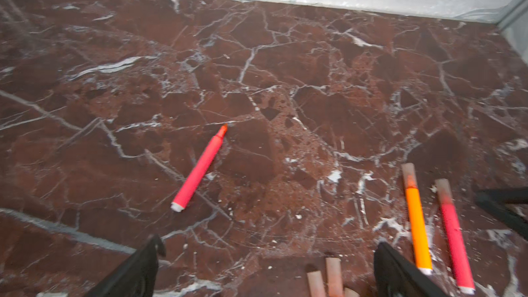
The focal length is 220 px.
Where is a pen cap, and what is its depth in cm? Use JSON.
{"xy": [406, 168], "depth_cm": 33.4}
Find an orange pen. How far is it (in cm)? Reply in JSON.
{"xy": [415, 212], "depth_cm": 30.2}
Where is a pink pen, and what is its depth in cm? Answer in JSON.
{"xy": [450, 219], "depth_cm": 30.5}
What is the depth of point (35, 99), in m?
0.302
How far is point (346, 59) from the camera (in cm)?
43.8
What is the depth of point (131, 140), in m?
0.297
